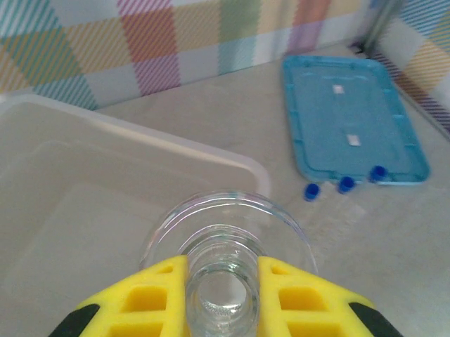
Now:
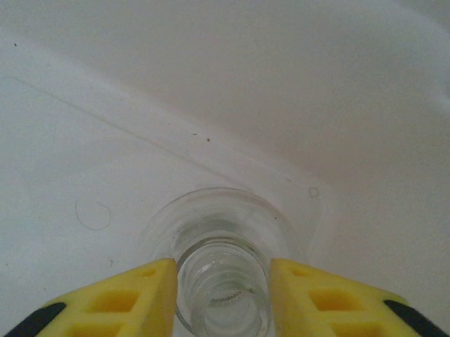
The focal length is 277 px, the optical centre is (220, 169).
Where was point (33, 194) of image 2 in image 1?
[109, 245]
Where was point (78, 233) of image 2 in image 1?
[126, 259]
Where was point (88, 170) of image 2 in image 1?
[130, 234]
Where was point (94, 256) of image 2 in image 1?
[133, 268]
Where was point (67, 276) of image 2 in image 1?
[122, 277]
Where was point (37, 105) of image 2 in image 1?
[110, 212]
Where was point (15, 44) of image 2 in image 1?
[103, 191]
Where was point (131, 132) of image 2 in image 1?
[146, 218]
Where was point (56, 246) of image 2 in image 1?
[118, 265]
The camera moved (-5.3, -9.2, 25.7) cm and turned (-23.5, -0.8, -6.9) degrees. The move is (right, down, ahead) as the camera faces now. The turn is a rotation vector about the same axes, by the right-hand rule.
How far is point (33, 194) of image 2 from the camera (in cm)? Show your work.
Match in image 1: (109, 245)
Lens distortion: small
Corrected for the turn = (109, 245) rotated by (23.5, 0.8, 6.9) degrees = (114, 116)
Shift in x = 114 - 33 = 81 px
Pixels from centre = 114 - 220 = -106 px
Depth = (focal length · move right - pixels from centre · move ahead) / shift = (277 · (-5.3) - (-106) · 25.7) / 81 = (-1468.1 - (-2724.2)) / 81 = 1256.1 / 81 = 15.5 cm
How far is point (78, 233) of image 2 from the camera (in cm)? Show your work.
Match in image 1: (126, 259)
Lens distortion: small
Corrected for the turn = (126, 259) rotated by (23.5, 0.8, 6.9) degrees = (131, 131)
Shift in y = 131 - 233 = -102 px
Pixels from centre = 131 - 169 = -38 px
Depth = (focal length · move down - pixels from centre · move ahead) / shift = (277 · (-9.2) - (-38) · 25.7) / (-102) = (-2548.4 - (-976.6)) / (-102) = -1571.8 / (-102) = 15.4 cm
